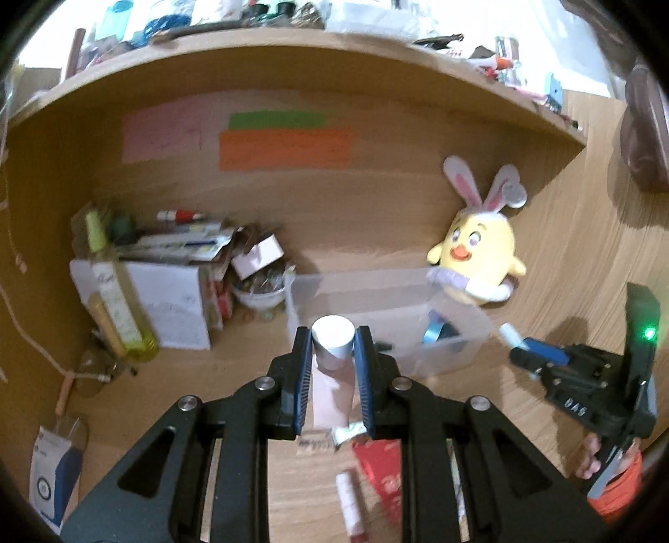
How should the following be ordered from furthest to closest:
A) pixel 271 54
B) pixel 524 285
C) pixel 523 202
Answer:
pixel 524 285, pixel 523 202, pixel 271 54

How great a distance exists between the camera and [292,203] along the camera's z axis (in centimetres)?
41.1

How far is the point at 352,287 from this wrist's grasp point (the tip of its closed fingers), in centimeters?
26.6

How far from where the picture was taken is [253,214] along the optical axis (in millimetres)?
404

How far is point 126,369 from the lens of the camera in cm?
25.6

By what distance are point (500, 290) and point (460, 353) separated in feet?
0.506

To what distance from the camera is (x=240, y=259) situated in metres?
0.357

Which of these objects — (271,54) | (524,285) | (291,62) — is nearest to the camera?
(271,54)

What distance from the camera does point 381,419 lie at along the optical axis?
0.066 meters

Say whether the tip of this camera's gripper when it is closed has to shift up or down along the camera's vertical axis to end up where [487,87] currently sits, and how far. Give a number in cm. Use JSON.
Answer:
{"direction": "up", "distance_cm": 20.6}

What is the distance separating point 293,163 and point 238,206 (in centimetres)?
11.3

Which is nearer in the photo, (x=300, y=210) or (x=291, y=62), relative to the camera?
(x=291, y=62)

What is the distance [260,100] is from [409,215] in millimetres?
335

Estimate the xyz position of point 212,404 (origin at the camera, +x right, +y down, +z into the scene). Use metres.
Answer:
(-0.041, 0.045, 0.071)

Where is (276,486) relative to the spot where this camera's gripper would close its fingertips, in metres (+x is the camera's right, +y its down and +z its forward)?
(-0.056, 0.176, 0.049)

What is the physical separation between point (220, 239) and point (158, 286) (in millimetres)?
104

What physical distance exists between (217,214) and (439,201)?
0.412 metres

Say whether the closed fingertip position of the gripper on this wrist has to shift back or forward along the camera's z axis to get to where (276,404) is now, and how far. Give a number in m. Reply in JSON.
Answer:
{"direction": "back", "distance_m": 0.057}

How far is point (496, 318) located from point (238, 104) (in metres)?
0.582

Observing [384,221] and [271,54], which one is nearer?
[271,54]

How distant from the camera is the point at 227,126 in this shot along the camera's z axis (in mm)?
321

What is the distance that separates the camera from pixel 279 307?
16.29 inches

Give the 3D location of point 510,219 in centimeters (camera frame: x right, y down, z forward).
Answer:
(35.5, -10.2, 42.1)

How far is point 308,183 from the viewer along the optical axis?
0.401 m

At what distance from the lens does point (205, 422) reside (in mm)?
63

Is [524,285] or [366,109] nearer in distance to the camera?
[366,109]

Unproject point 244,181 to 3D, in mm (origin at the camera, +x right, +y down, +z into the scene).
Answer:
(-143, -140, 373)
